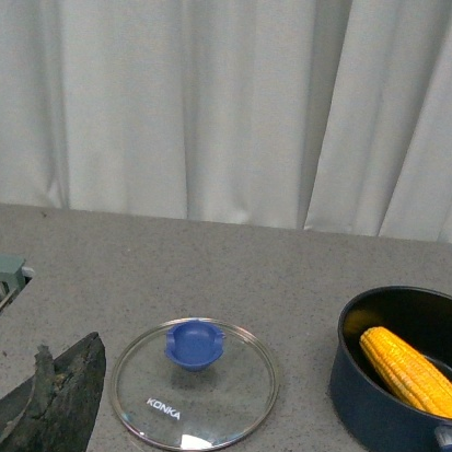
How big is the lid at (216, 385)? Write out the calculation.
True size: about 16.9 cm
Edge pixels: (111, 385), (278, 385)
Size in the image = 278 - 111 = 167 px
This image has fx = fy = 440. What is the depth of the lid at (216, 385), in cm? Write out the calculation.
Distance = focal length * true size / size in the image = 440 * 16.9 / 167 = 44.5 cm
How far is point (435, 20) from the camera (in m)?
0.561
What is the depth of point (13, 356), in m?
0.470
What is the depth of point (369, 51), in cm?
56.6
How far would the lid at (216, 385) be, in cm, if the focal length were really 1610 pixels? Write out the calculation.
Distance = focal length * true size / size in the image = 1610 * 16.9 / 167 = 162.9 cm
